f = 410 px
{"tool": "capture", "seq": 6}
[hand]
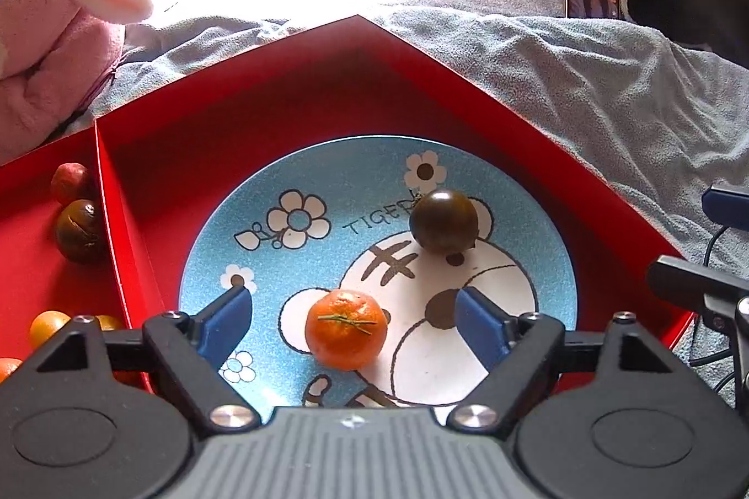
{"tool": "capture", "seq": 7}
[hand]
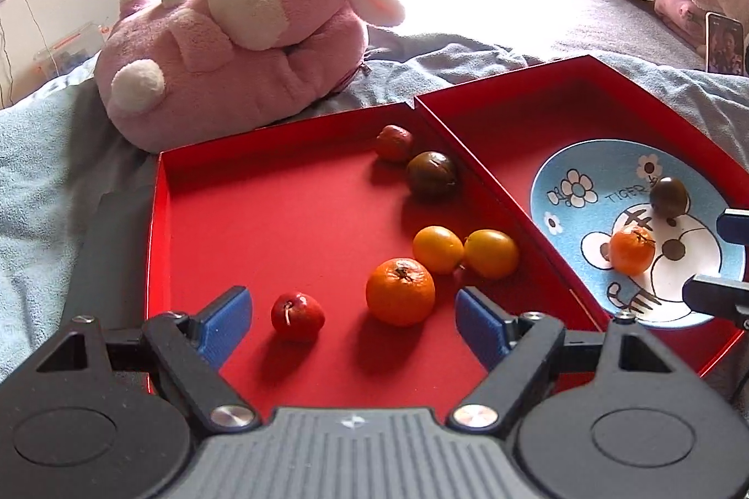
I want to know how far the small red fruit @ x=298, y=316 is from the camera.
221 mm.

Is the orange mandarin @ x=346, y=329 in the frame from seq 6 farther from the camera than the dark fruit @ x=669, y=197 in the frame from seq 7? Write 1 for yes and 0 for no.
0

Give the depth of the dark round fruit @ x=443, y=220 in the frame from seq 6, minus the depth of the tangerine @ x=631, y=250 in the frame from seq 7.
-33 mm.

